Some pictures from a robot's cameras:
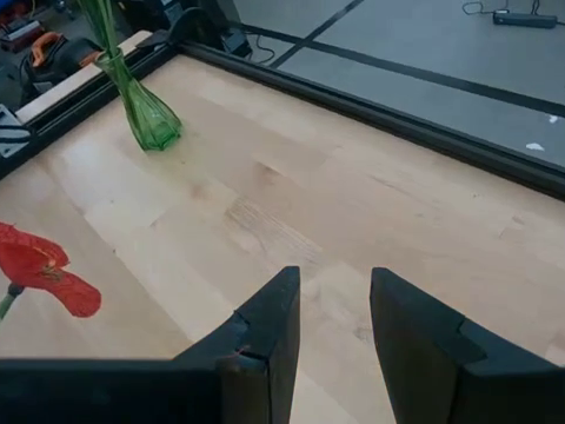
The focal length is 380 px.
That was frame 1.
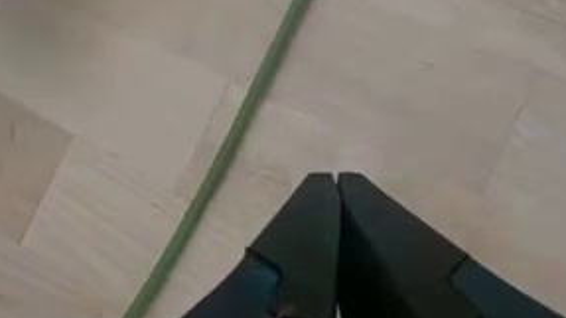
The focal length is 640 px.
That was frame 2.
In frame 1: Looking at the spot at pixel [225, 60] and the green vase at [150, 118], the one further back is the spot at pixel [225, 60].
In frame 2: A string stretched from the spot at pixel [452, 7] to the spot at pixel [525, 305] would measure 17.5 cm.
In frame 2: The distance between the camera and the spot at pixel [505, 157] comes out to 21.2 cm.
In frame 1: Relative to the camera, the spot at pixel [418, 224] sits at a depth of 34.5 cm.
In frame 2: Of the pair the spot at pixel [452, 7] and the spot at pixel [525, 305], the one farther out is the spot at pixel [452, 7].
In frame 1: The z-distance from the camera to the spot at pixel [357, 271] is 33.4 cm.
